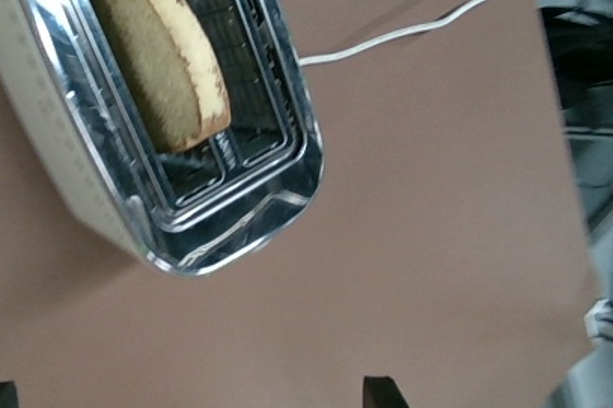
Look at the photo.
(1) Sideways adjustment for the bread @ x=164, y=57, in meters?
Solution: 0.023 meters to the left
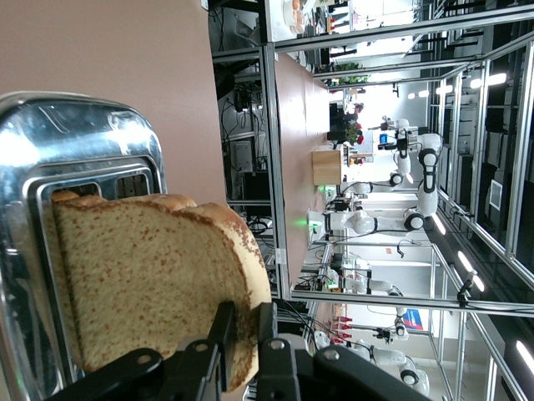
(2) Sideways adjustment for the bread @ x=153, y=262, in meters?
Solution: 0.048 meters to the left
